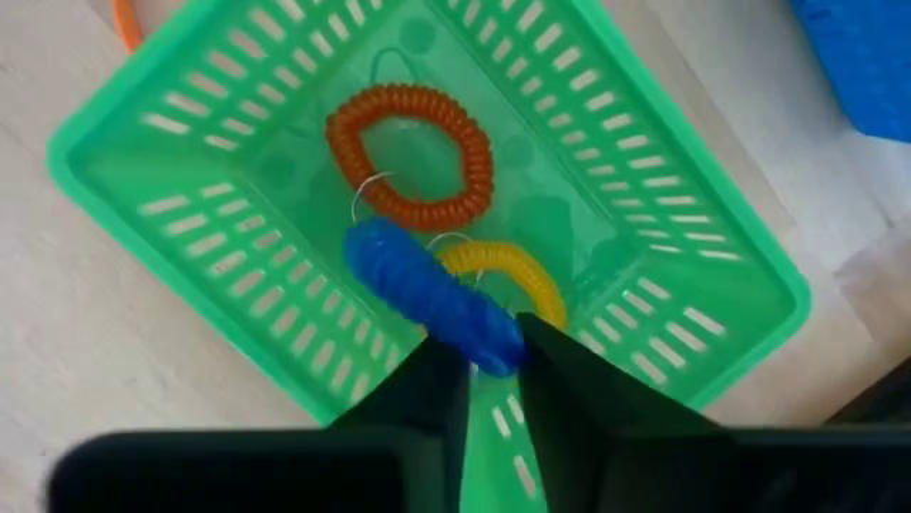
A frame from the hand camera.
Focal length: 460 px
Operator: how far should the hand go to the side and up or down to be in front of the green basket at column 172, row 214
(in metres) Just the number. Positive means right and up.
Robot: (-0.081, 0.025)
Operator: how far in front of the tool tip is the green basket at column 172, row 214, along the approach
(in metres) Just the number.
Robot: 0.015
